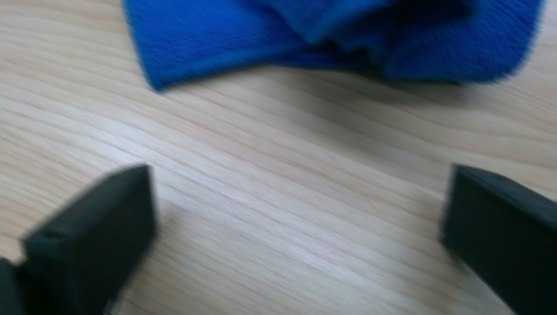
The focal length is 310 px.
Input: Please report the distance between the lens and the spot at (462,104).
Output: That's 15.6 centimetres.
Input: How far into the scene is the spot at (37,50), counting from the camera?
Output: It's 17.3 centimetres away.
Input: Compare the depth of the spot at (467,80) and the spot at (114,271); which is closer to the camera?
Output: The spot at (114,271).
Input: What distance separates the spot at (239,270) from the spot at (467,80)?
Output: Approximately 13.1 centimetres.
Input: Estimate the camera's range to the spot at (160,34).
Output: 15.5 centimetres or so.
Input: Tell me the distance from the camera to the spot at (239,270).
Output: Close to 12.5 centimetres.
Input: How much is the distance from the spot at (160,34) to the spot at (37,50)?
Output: roughly 8.0 centimetres
